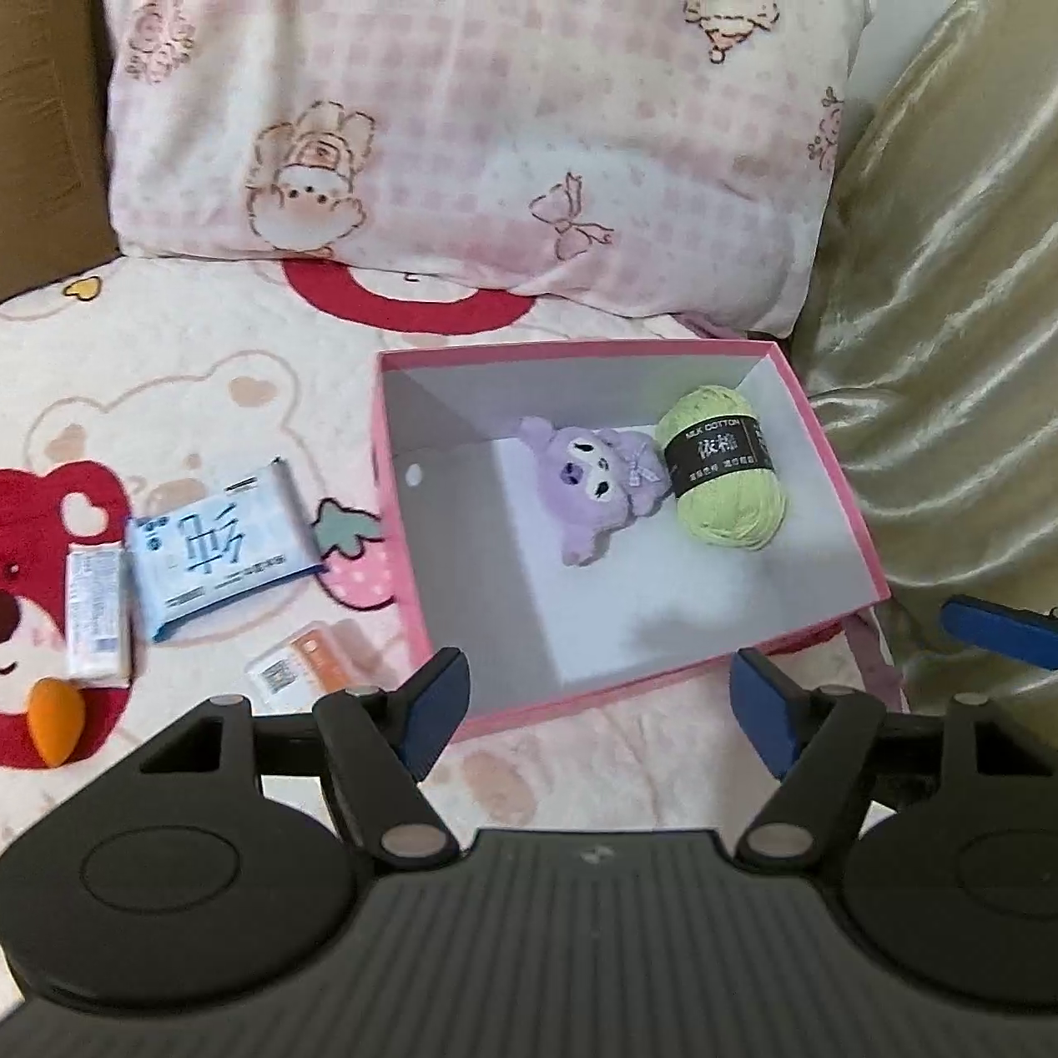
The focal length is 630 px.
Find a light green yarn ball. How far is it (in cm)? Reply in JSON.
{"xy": [732, 510], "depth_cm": 41.5}
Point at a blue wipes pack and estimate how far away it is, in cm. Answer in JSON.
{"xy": [231, 544], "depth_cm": 33.9}
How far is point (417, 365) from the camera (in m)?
0.338
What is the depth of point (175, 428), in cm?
36.4
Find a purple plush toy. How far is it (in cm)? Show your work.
Location: (602, 480)
Opposite edges: (540, 495), (658, 454)
Apparent span = √((658 - 540)² + (495 - 454)²) = 125 px
Actual span ≈ 9.1 cm
Distance from the camera = focal length × actual span / apparent span = 630 × 9.1 / 125 = 45.9 cm
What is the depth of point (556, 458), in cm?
41.5
